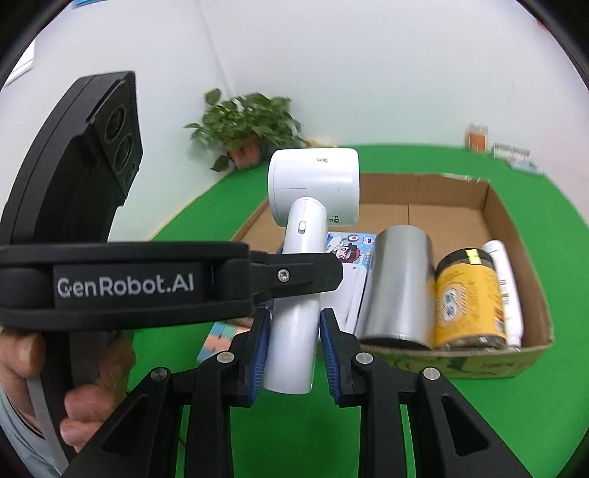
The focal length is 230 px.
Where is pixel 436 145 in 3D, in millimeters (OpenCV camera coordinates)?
(554, -432, 699)

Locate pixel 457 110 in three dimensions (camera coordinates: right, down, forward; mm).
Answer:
(596, -535, 558)

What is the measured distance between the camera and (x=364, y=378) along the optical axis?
0.231 feet

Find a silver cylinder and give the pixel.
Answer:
(398, 286)

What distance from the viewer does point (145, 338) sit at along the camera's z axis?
374 mm

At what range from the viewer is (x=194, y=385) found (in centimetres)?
6.2

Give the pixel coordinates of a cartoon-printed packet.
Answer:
[349, 250]

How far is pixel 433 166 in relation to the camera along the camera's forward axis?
58.5 centimetres

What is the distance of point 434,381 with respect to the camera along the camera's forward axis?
61 mm

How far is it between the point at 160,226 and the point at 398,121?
1013 mm

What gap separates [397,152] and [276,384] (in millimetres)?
843

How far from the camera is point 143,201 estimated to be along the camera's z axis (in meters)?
0.700

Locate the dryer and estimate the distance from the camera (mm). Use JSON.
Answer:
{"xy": [312, 183], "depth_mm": 136}

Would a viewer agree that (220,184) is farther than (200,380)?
Yes

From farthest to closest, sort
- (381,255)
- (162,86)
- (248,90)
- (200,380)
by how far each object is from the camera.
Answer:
1. (248,90)
2. (162,86)
3. (381,255)
4. (200,380)

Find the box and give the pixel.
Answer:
(515, 235)

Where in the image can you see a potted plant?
(246,124)

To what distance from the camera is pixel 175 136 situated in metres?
0.722

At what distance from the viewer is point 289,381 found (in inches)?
3.95

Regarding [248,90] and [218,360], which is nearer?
[218,360]

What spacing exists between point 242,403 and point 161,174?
0.902 metres

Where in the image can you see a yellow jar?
(469, 305)

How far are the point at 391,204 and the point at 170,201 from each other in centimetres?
79.2
